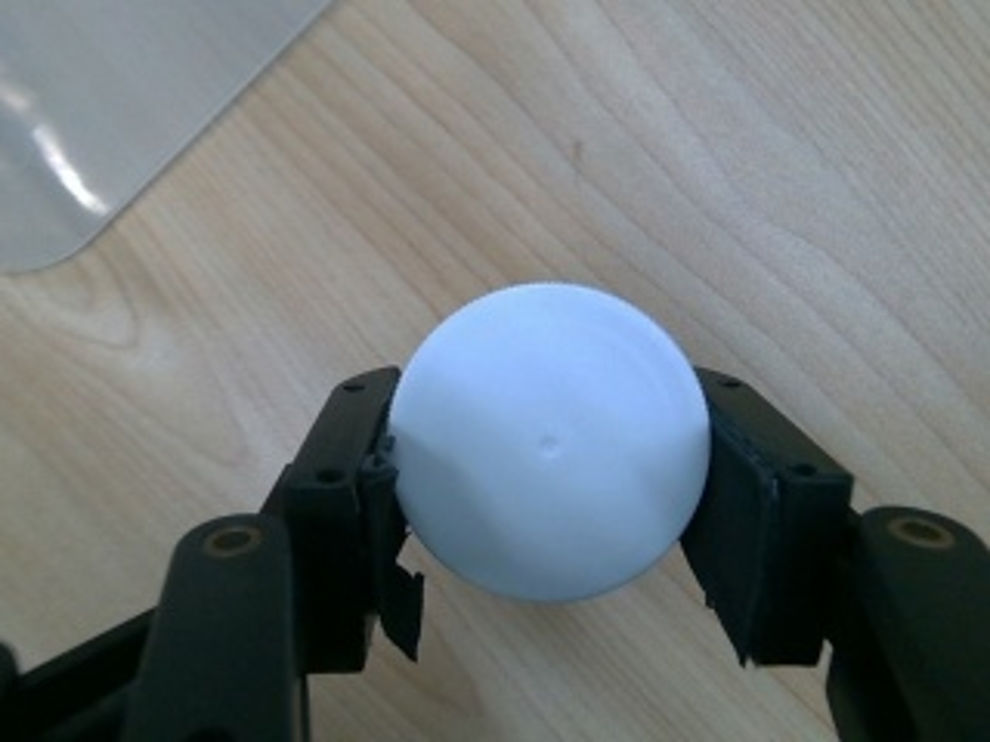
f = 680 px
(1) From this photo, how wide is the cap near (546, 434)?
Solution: 1.5in wide.
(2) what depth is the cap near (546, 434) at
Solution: Estimated at 3.2in.
